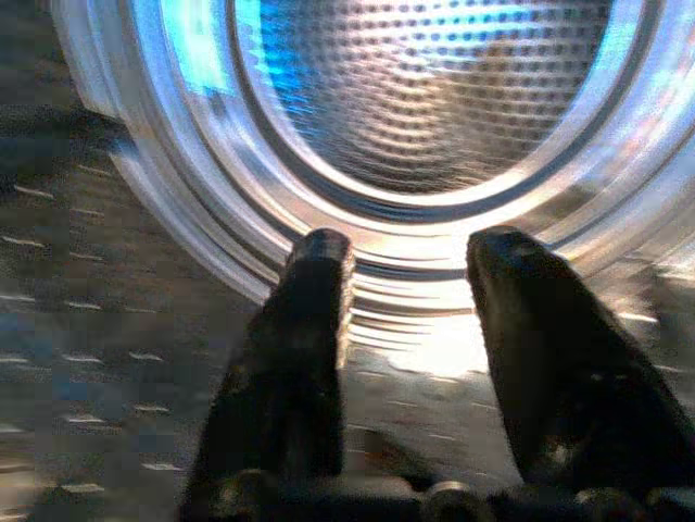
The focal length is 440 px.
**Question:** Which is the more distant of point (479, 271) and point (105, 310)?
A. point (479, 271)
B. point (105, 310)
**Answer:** B

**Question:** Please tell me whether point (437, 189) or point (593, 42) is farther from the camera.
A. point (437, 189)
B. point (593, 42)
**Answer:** A

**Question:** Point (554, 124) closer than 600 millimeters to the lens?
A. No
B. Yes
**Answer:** B

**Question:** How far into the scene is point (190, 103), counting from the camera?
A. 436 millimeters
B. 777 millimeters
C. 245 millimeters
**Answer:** A

